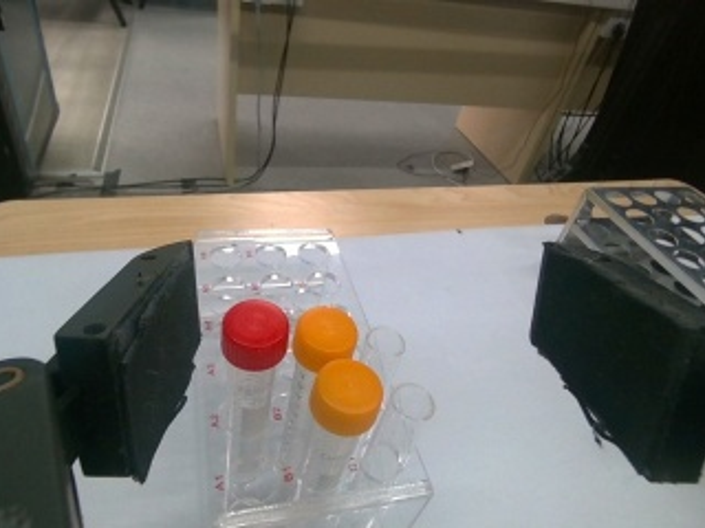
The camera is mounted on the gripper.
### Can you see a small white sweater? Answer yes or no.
no

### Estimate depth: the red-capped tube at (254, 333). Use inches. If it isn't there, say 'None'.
6 inches

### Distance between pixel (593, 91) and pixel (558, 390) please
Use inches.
68 inches

